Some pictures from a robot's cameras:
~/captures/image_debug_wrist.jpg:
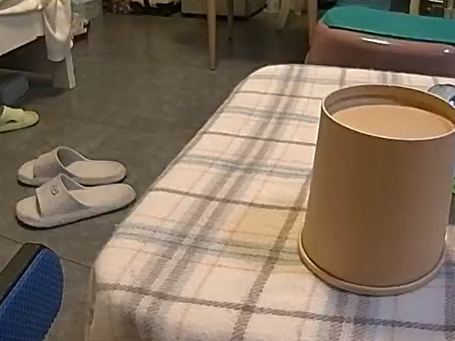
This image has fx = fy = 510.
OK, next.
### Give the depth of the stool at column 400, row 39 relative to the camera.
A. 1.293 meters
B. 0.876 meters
B

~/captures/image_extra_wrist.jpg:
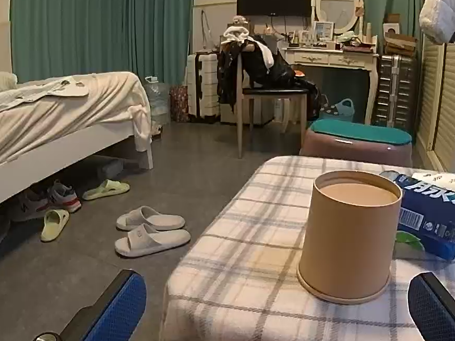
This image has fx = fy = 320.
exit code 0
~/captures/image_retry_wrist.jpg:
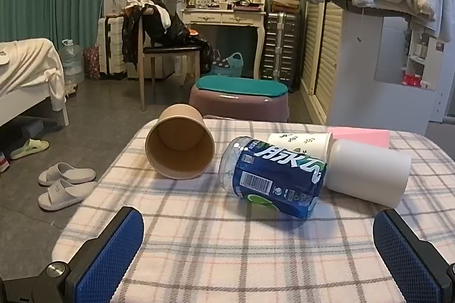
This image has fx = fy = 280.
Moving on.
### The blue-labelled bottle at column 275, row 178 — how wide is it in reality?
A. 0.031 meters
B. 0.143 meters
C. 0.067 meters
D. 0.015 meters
C

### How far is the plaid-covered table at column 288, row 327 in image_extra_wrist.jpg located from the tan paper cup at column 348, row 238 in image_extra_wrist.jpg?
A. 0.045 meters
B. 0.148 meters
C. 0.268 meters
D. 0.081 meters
D

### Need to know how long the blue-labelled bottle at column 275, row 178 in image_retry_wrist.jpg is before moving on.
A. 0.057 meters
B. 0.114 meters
B

